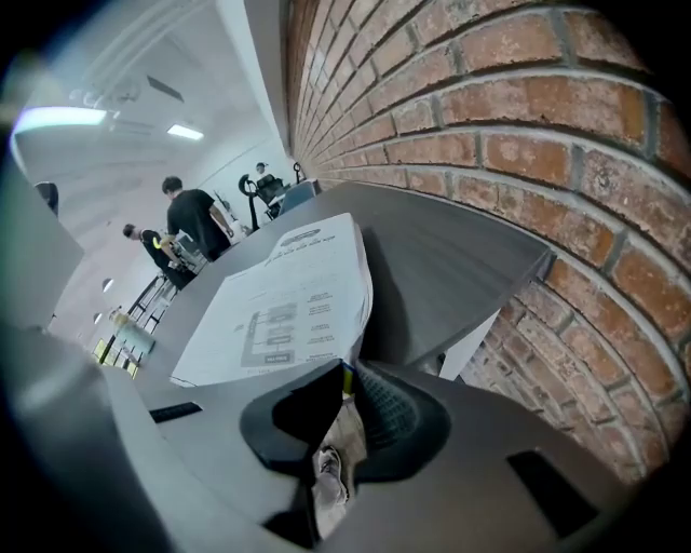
Q1. At which pixel can you see a grey table, and how far away, in centimeters?
A1. [452, 259], 15 centimetres

Q2. what is distance of the surface at [398, 201] to the camera
Use centimeters. Round it.
A2. 31 centimetres.

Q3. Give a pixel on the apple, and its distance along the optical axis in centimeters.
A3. I can't find the apple in this picture.

